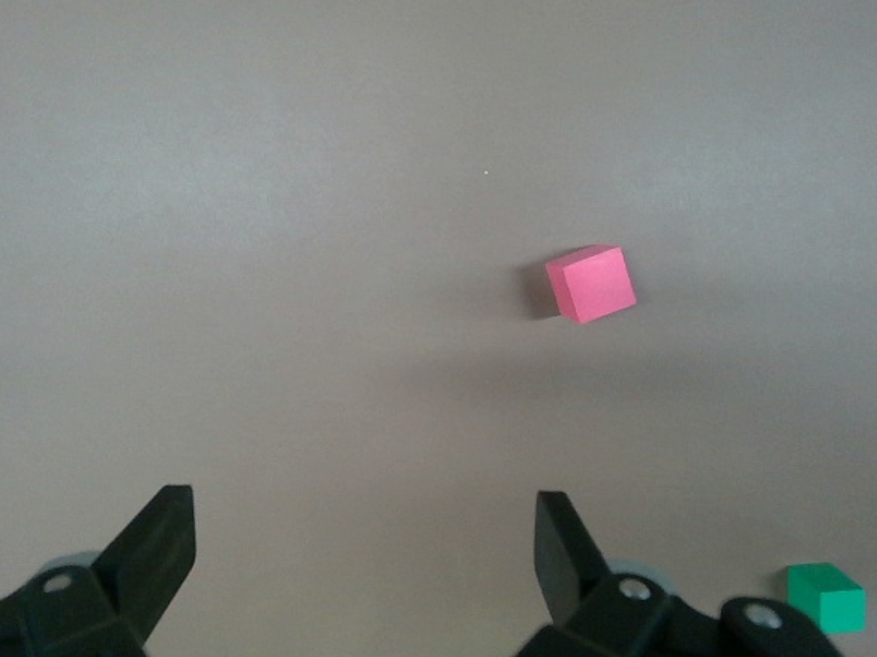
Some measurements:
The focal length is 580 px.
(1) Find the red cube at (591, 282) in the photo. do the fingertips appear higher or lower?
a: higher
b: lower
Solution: b
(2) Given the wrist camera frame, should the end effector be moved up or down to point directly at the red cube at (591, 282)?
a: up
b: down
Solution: a
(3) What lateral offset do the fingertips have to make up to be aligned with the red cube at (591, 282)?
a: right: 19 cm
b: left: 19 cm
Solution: a
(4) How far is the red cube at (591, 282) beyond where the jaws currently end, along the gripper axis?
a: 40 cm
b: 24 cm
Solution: a
